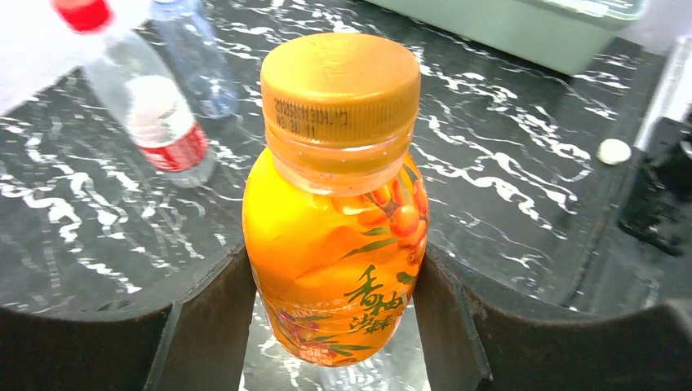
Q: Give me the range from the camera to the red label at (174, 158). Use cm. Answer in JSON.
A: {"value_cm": 36.6}
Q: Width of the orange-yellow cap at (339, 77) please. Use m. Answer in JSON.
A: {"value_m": 0.036}
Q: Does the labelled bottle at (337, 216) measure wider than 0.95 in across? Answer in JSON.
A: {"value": true}
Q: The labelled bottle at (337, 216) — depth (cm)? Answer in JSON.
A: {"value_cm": 9.3}
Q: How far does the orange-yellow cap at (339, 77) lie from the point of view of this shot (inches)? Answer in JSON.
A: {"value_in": 3.1}
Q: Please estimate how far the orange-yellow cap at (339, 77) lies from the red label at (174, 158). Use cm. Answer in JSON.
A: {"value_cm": 33.6}
